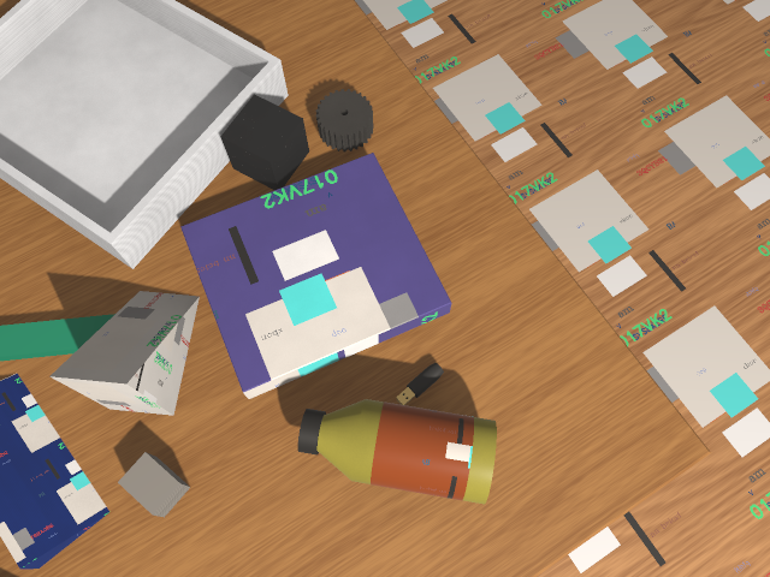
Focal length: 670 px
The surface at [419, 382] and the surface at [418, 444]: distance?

2.7 inches

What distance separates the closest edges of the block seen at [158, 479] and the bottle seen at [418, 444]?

3.2 inches

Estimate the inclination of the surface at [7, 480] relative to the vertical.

66 degrees

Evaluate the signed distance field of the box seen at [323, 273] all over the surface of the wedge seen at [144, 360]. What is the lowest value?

0.3 inches

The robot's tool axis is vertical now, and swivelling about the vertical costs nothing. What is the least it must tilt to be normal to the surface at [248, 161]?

90 degrees

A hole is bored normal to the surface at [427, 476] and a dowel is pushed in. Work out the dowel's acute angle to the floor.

46 degrees

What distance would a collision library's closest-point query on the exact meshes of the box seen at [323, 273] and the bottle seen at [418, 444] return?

1.2 inches

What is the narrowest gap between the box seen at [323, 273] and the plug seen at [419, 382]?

1.3 inches

